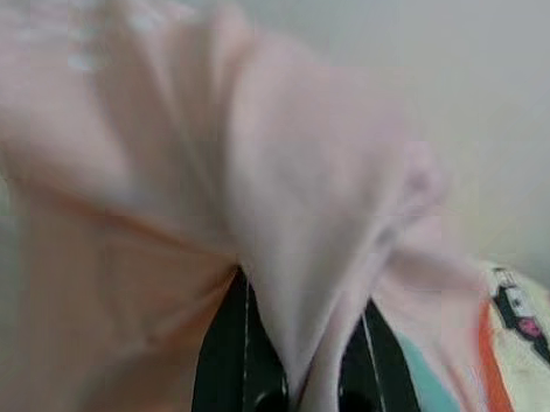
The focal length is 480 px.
depth to the spot at (271, 269) ... 0.08 m.
the spot at (221, 273) distance from viewpoint ... 0.09 m.
the pink fabric at (313, 302)-to-spot at (224, 154) depth gap ... 0.02 m.
